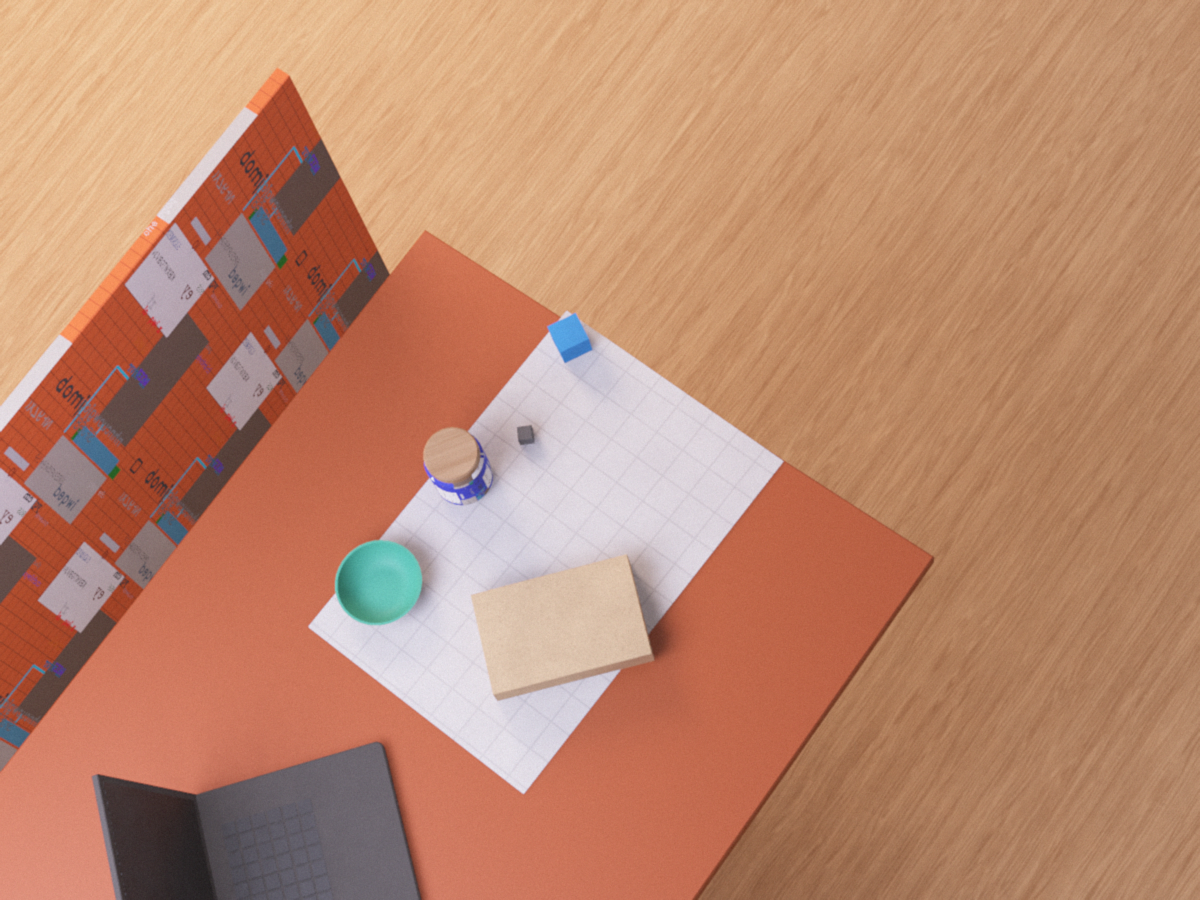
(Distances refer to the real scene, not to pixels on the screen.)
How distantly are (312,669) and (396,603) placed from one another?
5.09 inches

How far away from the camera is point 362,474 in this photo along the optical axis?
2878mm

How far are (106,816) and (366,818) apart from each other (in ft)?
1.062

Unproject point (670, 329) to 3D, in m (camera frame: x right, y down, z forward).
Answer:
(0.114, -0.194, 3.714)

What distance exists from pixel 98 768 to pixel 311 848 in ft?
0.952

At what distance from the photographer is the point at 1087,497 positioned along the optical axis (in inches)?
139.63

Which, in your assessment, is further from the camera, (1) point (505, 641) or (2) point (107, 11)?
(2) point (107, 11)

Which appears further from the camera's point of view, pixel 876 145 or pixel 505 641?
pixel 876 145

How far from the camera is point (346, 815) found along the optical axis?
272.9 centimetres

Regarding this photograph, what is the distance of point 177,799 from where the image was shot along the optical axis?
271.1 cm

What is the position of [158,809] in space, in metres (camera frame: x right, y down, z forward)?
(-0.509, 0.415, 2.660)

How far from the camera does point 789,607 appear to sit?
9.060 feet

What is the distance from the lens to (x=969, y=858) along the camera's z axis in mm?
3391

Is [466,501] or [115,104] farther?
[115,104]

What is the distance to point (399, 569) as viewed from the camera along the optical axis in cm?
282.6

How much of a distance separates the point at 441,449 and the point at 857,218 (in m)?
1.204

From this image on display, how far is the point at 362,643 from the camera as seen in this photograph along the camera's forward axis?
2.806 m
